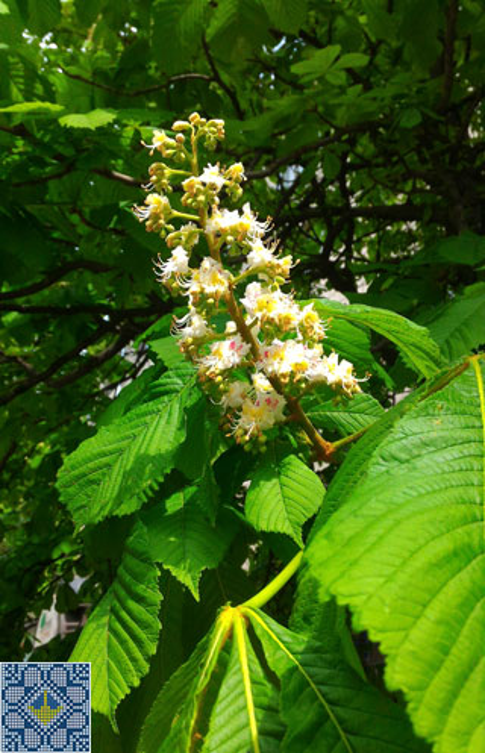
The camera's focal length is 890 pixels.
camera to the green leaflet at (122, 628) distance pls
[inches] 19.2 inches.
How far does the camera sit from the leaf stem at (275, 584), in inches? 16.3 inches.
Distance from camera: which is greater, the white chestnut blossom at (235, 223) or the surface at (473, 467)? The white chestnut blossom at (235, 223).
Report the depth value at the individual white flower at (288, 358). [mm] 465 millimeters.
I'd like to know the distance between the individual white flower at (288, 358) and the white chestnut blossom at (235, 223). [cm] 8.0 centimeters.
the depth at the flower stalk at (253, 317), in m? 0.475 meters.
